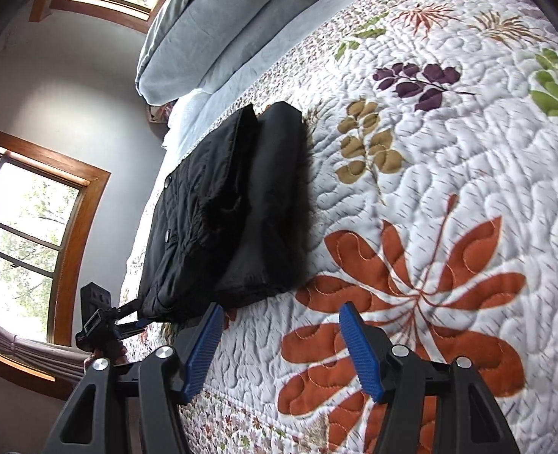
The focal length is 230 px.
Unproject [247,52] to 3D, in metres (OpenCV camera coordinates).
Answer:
(-0.118, -0.649, 0.679)

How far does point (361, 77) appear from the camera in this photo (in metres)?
0.201

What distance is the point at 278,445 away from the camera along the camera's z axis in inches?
4.99

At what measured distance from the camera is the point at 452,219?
0.335 feet

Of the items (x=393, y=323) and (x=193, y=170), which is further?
(x=193, y=170)

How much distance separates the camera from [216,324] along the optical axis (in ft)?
0.331

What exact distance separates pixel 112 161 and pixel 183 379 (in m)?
2.219

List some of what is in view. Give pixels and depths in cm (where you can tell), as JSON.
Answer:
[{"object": "pants", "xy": [235, 214], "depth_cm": 17.3}, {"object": "window", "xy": [27, 234]}]

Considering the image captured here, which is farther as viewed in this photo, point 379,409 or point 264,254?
point 264,254

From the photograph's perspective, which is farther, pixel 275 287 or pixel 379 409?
pixel 275 287

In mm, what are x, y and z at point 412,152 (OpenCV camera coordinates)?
(90, -52, 134)

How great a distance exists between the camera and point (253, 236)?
16.8 cm

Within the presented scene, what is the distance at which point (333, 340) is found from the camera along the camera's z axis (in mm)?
134

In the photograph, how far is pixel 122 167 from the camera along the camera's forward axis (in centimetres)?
168.6

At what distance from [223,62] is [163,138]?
165.1cm

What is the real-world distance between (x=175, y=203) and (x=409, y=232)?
0.911 ft

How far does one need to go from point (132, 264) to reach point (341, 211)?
3.394ft

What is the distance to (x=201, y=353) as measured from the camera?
0.079 m
